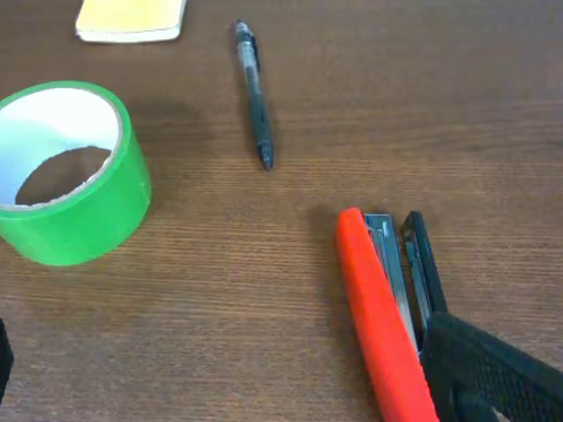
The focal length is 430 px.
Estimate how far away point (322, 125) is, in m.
0.27
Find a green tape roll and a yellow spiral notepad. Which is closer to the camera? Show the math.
Green tape roll: pixel (61, 117), depth ~ 24.6 cm
Yellow spiral notepad: pixel (134, 1), depth ~ 34.8 cm
Depths: 24.6 < 34.8
Closer to the camera: green tape roll
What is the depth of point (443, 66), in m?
0.29
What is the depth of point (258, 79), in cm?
29.0
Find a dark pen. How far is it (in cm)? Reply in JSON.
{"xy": [245, 41], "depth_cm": 31.3}
